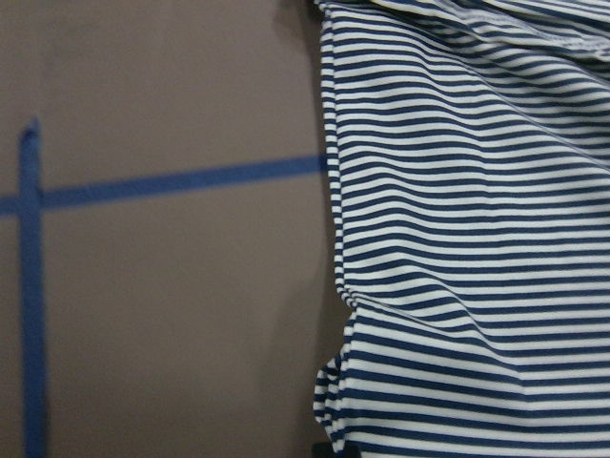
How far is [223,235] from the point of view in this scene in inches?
8.73

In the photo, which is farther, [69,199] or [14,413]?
[69,199]

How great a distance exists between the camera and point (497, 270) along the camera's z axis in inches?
8.82

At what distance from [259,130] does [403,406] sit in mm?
154

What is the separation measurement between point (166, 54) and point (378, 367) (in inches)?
7.96

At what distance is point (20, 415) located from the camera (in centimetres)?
19.5

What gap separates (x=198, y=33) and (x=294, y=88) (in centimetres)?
6.5

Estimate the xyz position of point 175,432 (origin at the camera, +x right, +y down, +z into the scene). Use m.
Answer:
(-0.058, 0.090, 0.197)

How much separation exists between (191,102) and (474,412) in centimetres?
20.7

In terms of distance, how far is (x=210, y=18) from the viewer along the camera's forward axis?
0.26 m

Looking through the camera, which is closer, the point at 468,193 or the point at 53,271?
the point at 53,271

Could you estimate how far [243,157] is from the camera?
0.769ft

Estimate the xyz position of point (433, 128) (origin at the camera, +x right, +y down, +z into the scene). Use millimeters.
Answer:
(70, -56, 242)

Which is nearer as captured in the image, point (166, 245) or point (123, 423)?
point (123, 423)

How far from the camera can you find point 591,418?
0.655 ft

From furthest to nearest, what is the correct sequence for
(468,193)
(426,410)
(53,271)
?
(468,193), (53,271), (426,410)

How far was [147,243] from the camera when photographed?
21.9 centimetres

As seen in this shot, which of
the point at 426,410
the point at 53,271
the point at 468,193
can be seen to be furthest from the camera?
the point at 468,193

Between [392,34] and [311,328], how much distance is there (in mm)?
175

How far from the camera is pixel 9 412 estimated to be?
0.20 m

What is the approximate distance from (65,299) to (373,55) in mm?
206

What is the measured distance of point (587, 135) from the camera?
0.817ft

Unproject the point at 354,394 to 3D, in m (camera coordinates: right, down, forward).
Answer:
(0.020, 0.066, 0.180)
